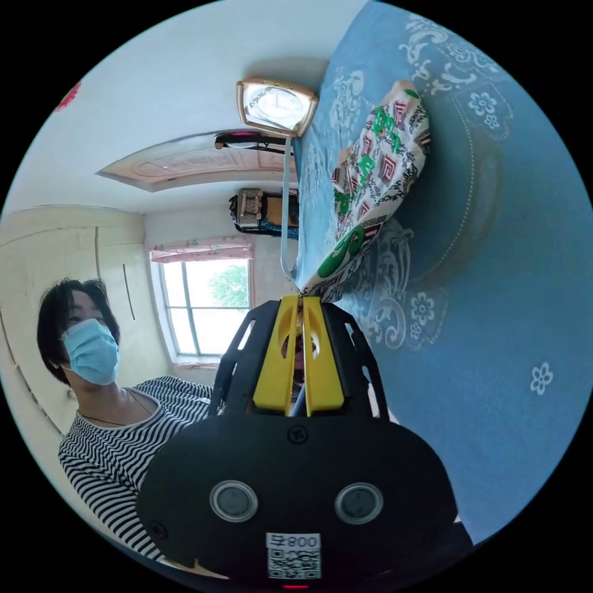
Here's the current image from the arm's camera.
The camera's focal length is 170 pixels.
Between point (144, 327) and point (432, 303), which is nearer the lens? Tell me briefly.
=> Point (432, 303) is closer.
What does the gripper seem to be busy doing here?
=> Gripping a patterned item
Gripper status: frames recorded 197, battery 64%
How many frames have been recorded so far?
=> 197 frames
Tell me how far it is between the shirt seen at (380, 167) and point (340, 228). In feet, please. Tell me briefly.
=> Approximately 0.7 ft.
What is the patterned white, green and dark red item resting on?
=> It is resting on a blue surface with white floral designs.
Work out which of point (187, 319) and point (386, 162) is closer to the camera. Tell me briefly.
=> Pretty sure it's point (386, 162).
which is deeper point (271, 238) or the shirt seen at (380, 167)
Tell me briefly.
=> I'd go with point (271, 238).
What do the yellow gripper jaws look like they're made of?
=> Plastic
